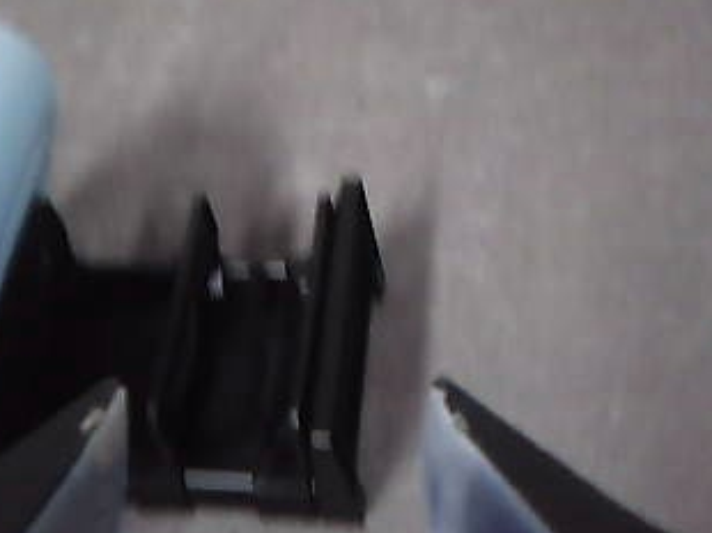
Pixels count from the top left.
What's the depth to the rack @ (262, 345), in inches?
18.1 in

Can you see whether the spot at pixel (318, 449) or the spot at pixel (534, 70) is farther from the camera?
The spot at pixel (534, 70)

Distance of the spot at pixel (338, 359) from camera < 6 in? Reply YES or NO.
NO

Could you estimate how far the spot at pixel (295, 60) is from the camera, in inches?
22.2 in

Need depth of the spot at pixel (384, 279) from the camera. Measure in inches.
18.7 in

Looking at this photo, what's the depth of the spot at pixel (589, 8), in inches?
21.7 in

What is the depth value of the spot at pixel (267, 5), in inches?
23.3 in

